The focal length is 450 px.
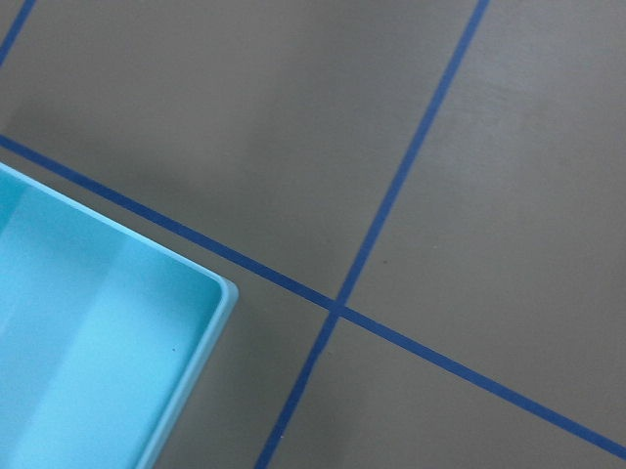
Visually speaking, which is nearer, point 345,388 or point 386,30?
point 345,388

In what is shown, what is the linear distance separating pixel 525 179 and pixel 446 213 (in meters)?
0.08

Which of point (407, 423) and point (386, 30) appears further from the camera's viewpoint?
point (386, 30)

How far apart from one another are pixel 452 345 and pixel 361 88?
25.0 cm

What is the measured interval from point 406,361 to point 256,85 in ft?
0.95

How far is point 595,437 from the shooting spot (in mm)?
392

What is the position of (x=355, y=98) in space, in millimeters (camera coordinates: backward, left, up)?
(-424, -40, 127)

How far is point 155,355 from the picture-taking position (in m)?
0.41

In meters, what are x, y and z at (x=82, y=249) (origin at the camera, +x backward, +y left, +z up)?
(-0.419, 0.214, -0.016)

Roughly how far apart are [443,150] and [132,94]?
0.30 m

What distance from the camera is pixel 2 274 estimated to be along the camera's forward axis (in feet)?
1.38

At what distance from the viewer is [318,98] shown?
42.5 cm

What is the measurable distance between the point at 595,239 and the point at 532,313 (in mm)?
88

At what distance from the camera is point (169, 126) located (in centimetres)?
42.8

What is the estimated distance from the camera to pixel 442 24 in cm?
42.8

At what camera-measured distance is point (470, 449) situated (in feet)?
1.29

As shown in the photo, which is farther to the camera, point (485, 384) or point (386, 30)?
point (386, 30)

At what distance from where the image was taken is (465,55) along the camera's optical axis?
1.389 ft

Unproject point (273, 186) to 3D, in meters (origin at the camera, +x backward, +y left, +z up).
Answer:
(-0.419, 0.037, 0.044)

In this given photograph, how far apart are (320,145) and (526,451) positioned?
1.078 ft

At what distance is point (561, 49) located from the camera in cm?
42.1
